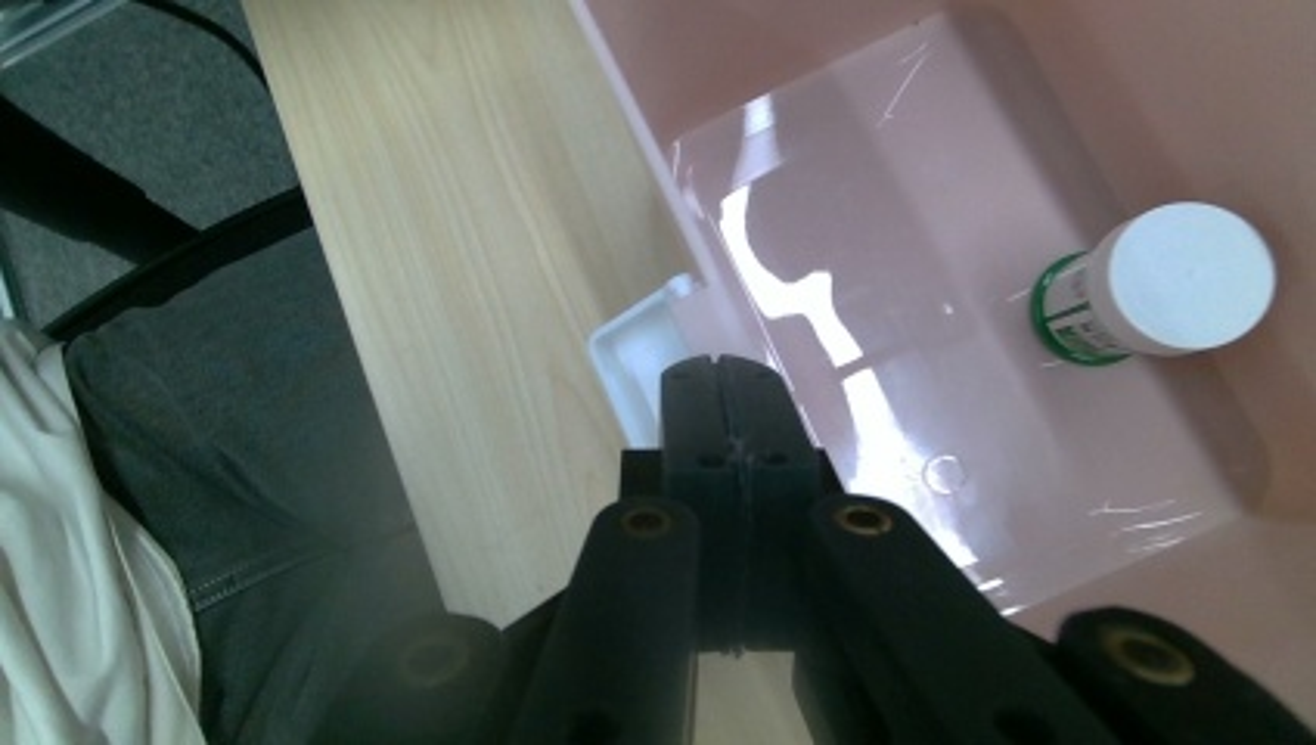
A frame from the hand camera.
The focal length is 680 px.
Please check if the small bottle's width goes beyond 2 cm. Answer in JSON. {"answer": true}
